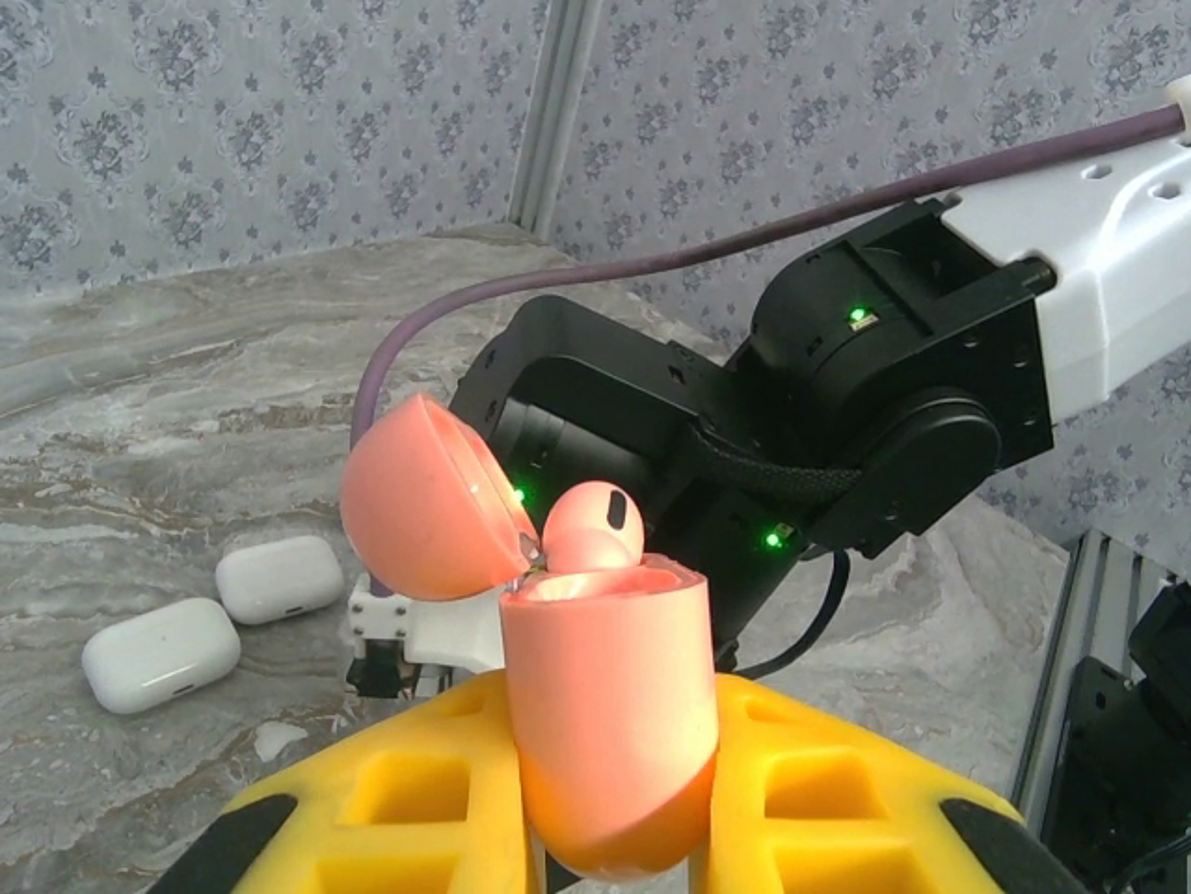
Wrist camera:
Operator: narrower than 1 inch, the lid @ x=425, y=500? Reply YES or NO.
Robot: YES
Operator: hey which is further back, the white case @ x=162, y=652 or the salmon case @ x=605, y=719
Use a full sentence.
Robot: Seen from the camera, of the white case @ x=162, y=652 and the salmon case @ x=605, y=719 the further one is the white case.
